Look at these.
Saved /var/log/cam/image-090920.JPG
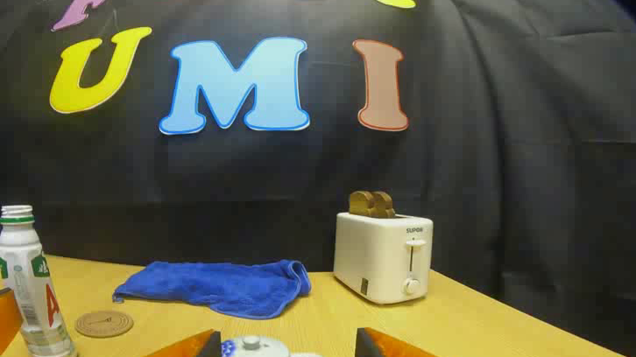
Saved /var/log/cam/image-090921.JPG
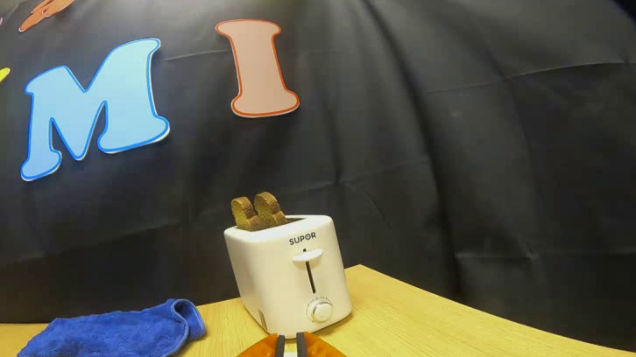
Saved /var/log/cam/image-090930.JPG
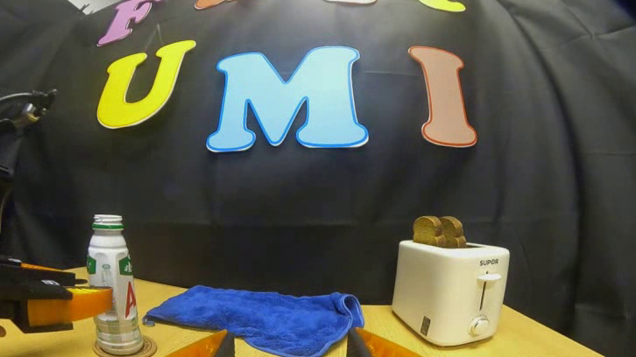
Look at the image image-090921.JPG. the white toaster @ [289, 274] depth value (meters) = 0.314
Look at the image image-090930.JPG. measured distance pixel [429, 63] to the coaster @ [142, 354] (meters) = 0.928
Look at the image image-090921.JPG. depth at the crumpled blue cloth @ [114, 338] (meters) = 0.278
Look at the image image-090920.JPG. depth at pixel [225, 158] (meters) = 0.636
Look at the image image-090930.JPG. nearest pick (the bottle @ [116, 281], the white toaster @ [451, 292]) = bottle
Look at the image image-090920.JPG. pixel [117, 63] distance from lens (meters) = 0.570
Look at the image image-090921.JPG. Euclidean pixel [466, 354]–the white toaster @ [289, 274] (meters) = 0.233
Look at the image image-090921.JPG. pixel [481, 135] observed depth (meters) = 0.440
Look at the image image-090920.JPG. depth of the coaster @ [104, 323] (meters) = 0.261
